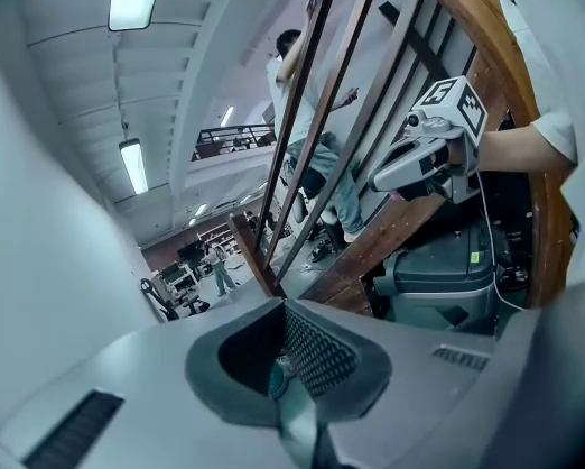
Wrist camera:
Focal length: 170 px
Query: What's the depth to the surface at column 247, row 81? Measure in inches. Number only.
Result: 141.1
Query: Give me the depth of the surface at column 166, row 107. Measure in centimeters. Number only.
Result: 114.1
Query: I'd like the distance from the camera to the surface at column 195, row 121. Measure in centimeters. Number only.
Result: 137.4
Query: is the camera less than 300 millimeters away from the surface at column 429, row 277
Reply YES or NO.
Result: NO.
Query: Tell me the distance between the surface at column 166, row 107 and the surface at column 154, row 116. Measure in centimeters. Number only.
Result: 16.4
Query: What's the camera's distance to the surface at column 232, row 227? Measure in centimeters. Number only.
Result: 164.2
